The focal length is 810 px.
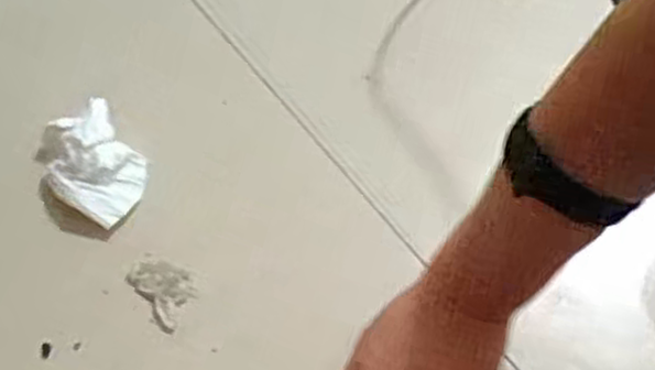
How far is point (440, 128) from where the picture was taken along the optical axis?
62.6 centimetres

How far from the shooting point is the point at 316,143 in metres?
0.605

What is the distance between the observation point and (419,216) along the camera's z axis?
1.948ft

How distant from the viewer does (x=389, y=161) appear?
24.29 inches

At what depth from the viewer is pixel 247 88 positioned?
640 millimetres

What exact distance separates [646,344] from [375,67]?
283 mm

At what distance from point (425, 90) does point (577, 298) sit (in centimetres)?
19.5

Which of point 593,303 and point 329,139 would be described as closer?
point 593,303

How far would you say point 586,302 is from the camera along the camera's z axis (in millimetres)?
541

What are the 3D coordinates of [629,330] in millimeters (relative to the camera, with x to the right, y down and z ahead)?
(199, 96, 533)

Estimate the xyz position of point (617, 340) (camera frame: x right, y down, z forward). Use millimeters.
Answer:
(190, 102, 529)

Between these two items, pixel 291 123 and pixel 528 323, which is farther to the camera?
pixel 291 123

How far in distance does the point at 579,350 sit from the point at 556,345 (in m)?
0.015

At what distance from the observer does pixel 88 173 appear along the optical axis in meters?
0.567

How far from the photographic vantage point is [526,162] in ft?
1.289

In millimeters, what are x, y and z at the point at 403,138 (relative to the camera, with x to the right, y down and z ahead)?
(58, -36, 621)

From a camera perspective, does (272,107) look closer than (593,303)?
No

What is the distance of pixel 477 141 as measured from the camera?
24.75 inches

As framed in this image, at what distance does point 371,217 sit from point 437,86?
0.121m

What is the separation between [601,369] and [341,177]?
222mm
